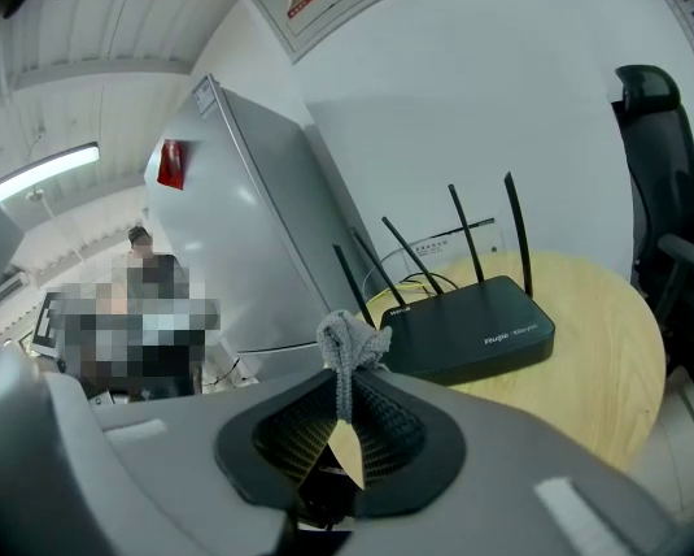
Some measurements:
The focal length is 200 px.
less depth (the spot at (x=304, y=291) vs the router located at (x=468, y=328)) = The router located at (x=468, y=328)
